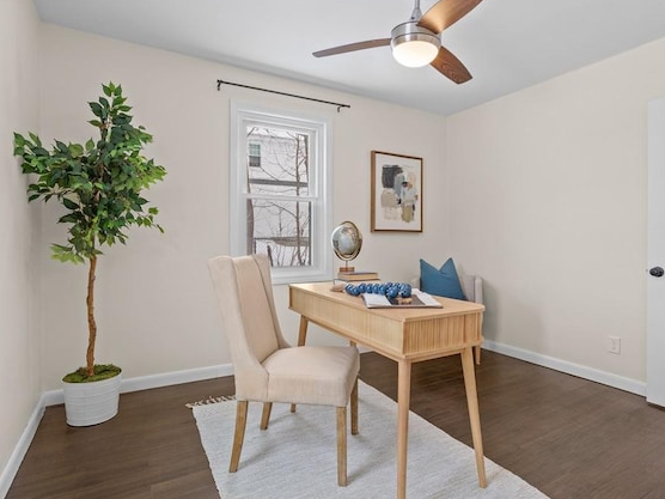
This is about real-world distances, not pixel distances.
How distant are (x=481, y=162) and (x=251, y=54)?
2.46 m

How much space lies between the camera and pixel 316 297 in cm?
219

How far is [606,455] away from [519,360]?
5.39 ft

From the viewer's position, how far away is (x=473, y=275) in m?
3.99

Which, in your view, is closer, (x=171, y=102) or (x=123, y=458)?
(x=123, y=458)

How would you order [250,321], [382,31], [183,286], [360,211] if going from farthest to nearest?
1. [360,211]
2. [183,286]
3. [382,31]
4. [250,321]

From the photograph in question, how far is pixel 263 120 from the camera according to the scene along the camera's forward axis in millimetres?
3435

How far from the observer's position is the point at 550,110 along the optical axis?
10.9 feet

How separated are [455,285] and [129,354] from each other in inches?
110

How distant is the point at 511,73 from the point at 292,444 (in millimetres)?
3269

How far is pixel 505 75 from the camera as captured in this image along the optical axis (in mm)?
3287

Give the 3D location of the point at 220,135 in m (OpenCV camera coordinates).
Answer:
(-0.90, -0.92, 3.21)

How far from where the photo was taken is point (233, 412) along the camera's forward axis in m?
2.55

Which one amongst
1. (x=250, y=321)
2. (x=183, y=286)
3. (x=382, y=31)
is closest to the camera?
(x=250, y=321)

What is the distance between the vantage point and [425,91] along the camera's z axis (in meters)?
3.68

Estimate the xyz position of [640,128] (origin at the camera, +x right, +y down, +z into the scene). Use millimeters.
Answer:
(2238, -878, 2728)

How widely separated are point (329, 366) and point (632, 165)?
8.80 ft

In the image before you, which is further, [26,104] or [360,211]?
[360,211]

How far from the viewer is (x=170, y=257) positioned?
3.04 meters

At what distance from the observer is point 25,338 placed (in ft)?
7.44

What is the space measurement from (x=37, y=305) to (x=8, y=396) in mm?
825

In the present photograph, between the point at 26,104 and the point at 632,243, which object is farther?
the point at 632,243

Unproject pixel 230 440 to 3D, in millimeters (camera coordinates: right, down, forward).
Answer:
(-554, 1044, 2169)
